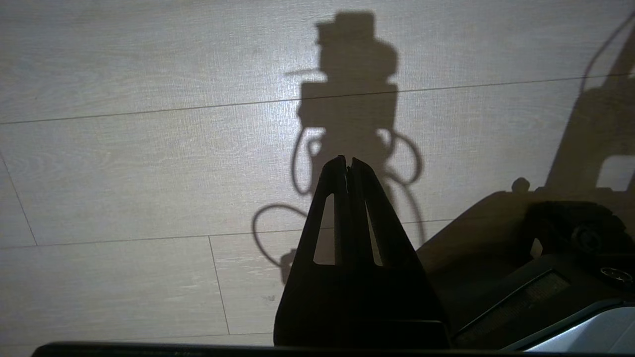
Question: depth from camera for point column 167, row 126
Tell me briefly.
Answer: Looking through the camera, point column 167, row 126 is about 457 millimetres away.

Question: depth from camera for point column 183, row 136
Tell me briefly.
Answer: Looking through the camera, point column 183, row 136 is about 460 millimetres away.

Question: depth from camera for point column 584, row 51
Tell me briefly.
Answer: Looking through the camera, point column 584, row 51 is about 416 millimetres away.

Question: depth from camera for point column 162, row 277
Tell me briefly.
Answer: Looking through the camera, point column 162, row 277 is about 537 millimetres away.

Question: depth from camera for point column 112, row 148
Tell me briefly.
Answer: Looking through the camera, point column 112, row 148 is about 468 millimetres away.

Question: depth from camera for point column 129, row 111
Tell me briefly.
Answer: Looking through the camera, point column 129, row 111 is about 451 millimetres away.

